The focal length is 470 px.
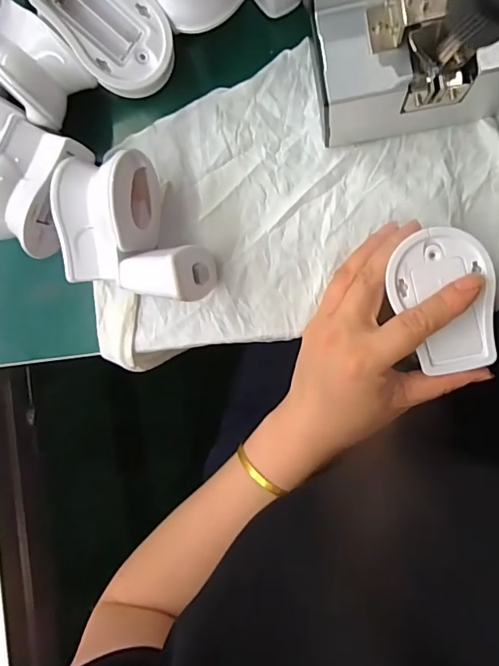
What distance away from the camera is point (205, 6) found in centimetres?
28.9

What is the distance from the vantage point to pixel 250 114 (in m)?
0.342

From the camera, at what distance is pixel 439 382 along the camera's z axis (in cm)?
29.8

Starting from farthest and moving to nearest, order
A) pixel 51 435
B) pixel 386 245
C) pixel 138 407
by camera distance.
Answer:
1. pixel 138 407
2. pixel 51 435
3. pixel 386 245

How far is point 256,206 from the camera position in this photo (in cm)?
34.7

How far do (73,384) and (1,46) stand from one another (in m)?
0.784

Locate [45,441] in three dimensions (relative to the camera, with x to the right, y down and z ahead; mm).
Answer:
(-417, 218, 984)

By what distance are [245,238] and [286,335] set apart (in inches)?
3.15

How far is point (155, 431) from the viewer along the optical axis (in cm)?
114.1

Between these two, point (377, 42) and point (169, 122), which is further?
point (169, 122)

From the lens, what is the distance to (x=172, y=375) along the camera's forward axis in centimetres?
115.7

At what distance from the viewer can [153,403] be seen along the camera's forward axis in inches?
44.83

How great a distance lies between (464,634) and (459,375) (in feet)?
0.473

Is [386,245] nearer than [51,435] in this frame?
Yes

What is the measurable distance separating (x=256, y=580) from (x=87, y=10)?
1.195ft

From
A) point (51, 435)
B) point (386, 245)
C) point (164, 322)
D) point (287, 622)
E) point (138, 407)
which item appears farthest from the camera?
point (138, 407)

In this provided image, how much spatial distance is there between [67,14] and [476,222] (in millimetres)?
311

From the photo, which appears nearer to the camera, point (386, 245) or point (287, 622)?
point (287, 622)

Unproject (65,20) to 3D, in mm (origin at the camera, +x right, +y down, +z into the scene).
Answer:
(-121, -205, 290)

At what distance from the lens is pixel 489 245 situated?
319 millimetres

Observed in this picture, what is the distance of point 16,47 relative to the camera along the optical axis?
0.319 m

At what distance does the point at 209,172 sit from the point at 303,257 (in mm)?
99

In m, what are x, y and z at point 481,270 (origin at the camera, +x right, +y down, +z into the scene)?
(0.140, -0.038, 0.277)
